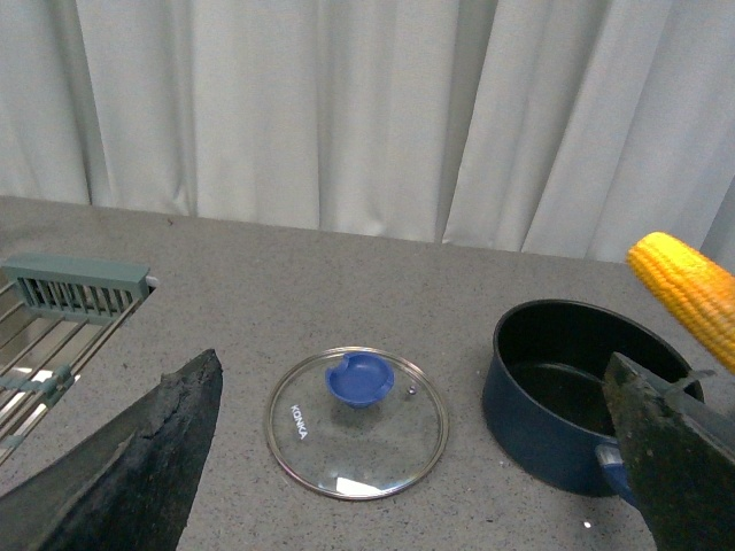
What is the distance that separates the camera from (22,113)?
0.679 m

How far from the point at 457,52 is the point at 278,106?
249mm

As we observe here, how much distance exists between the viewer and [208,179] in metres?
0.713

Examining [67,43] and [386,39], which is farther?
[67,43]

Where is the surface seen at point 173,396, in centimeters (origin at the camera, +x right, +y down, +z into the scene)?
(-3.4, 2.0, 8.0)

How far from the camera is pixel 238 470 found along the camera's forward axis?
377 millimetres

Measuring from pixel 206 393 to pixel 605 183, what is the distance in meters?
0.679

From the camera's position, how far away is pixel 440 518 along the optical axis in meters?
0.355

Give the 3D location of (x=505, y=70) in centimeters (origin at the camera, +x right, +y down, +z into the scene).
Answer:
(17.3, -26.4, 56.7)

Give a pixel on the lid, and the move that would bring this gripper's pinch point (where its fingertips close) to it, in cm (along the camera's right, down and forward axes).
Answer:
(357, 421), offset (-1.9, 11.1, 32.4)

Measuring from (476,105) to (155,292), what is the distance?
47.6 cm

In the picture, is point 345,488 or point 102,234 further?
point 102,234

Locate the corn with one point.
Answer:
(689, 293)

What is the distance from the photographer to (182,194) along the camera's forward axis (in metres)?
0.750

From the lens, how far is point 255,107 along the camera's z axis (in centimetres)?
63.9

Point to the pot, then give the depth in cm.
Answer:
[574,396], 46.2 cm

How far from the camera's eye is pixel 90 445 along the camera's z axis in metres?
0.069

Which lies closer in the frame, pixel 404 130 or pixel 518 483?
pixel 518 483

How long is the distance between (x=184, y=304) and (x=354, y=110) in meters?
0.344

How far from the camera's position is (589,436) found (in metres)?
0.330

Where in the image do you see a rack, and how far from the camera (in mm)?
(63, 316), 623 mm
